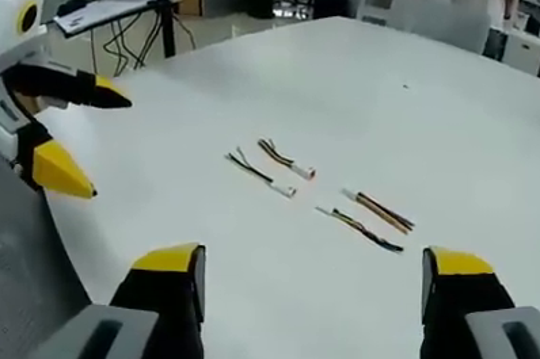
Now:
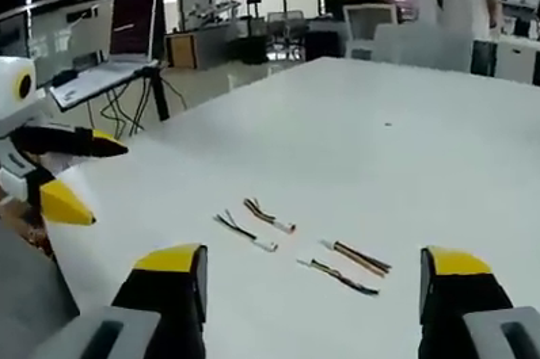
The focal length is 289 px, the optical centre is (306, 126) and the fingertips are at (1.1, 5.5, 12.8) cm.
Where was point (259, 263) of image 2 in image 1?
[275, 207]
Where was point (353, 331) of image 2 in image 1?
[376, 288]
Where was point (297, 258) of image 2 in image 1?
[317, 205]
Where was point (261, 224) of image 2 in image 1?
[277, 166]
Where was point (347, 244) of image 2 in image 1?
[370, 196]
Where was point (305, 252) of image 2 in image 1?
[326, 200]
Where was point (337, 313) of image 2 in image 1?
[356, 266]
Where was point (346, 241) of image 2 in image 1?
[369, 194]
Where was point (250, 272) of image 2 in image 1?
[264, 216]
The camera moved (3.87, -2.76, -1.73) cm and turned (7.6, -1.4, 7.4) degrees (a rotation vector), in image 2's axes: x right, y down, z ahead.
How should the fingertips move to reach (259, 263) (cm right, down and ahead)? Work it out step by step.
In image 1: (275, 207)
Lens distortion: too large to triangulate
Depth ≈ 27.9 cm
Right of the camera ≈ -5.0 cm
Down from the camera ≈ 14.5 cm
From the fingertips = (right, down, depth) - fingertips = (-5.0, 14.5, 27.9) - (1.1, 5.5, 12.8) = (-6.1, 9.0, 15.1) cm
Between the fingers? no
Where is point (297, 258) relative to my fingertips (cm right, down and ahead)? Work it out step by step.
In image 1: (317, 205)
Lens distortion: small
Without the rotation = (317, 205) rotated by (-7.6, 1.4, -7.4) degrees = (338, 245)
Parallax in x = 338 - 297 = 41 px
Pixels from centre = 338 - 306 = 32 px
Depth = (focal length * move right - pixels from centre * move ahead) / parallax = (289 * 3.87 - 32 * (-1.73)) / 41 = (1118.43 - (-55.36)) / 41 = 1173.79 / 41 = 28.6 cm
Right of the camera ≈ -1.0 cm
Down from the camera ≈ 14.1 cm
From the fingertips = (right, down, depth) - fingertips = (-1.0, 14.1, 28.6) - (1.1, 5.5, 12.8) = (-2.1, 8.6, 15.8) cm
Between the fingers? no
